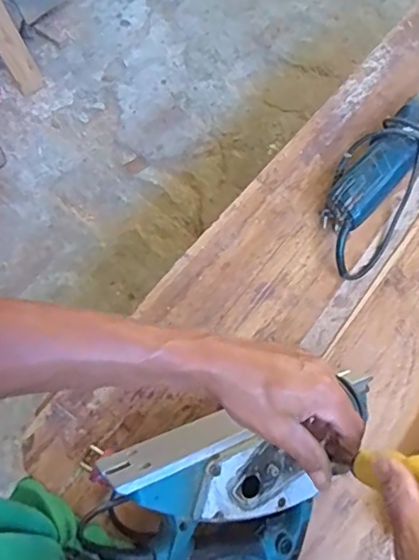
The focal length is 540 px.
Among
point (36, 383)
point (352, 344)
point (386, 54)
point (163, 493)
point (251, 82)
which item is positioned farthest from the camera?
point (251, 82)

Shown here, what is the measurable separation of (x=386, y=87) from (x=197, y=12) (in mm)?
1243

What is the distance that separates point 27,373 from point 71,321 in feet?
0.150

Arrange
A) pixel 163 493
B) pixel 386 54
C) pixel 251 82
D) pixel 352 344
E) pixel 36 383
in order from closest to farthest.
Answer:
1. pixel 36 383
2. pixel 163 493
3. pixel 352 344
4. pixel 386 54
5. pixel 251 82

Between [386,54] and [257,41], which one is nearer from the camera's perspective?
[386,54]

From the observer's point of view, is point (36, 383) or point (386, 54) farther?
point (386, 54)

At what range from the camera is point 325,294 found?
0.700 metres

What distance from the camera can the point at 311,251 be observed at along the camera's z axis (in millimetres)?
722

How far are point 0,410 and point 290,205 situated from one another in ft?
3.400

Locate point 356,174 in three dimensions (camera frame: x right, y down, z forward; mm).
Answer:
(189, -136, 672)

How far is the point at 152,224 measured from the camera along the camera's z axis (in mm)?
1648

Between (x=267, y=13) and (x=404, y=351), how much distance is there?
1.533 meters

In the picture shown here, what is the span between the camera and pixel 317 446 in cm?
43.1

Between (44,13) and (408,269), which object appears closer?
(408,269)

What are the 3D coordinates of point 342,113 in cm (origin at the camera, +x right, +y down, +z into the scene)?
(20.2, -25.4, 78.8)

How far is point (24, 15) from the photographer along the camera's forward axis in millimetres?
1695

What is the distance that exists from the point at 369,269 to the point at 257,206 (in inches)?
6.85

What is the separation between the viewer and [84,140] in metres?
1.730

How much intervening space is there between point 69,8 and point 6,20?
0.298 meters

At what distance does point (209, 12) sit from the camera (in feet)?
5.987

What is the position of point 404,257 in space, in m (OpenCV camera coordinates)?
(0.261, -0.030, 0.704)

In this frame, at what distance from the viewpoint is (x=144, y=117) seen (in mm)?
1720

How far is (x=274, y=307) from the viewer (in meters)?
0.699
